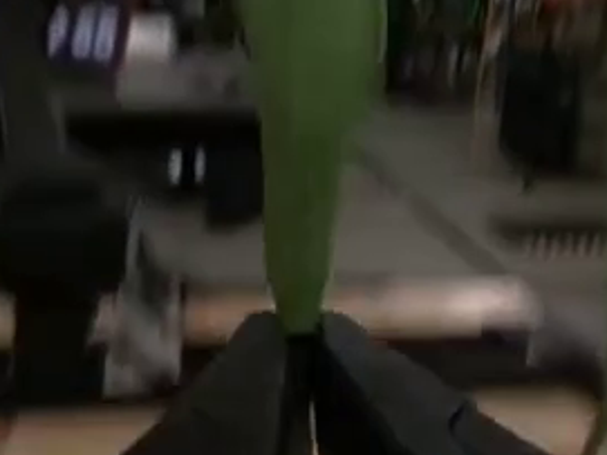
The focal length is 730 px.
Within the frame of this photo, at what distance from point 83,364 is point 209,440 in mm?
433

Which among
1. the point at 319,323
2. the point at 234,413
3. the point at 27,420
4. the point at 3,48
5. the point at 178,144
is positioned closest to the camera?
the point at 234,413

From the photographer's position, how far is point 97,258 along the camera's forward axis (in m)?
0.451

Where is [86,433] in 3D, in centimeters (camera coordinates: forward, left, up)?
(44.6, 13.7, -13.0)

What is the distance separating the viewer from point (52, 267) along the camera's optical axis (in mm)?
442

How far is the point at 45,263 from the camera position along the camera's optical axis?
1.441 feet

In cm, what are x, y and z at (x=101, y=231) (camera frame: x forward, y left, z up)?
(44.3, 12.6, -0.3)

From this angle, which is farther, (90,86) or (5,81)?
(90,86)

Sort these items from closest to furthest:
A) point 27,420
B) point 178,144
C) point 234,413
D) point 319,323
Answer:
point 234,413, point 319,323, point 27,420, point 178,144

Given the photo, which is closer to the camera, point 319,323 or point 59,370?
point 319,323

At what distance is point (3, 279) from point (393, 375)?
1.349 feet

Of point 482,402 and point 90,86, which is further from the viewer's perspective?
point 90,86

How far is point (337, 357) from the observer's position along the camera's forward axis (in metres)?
0.090

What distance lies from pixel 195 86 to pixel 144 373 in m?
0.495

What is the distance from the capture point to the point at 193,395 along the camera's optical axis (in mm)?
76

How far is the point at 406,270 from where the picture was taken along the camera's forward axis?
2.981 meters

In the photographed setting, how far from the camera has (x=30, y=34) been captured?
55.7 centimetres

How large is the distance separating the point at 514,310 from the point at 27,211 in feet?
1.344

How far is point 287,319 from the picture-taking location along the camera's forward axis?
0.095 metres

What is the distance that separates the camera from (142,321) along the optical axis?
0.521 metres

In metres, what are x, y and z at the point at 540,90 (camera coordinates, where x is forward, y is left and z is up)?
(4.649, -1.458, 0.849)

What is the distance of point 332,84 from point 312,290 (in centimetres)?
2.6

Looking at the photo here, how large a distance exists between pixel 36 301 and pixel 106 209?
7.8cm
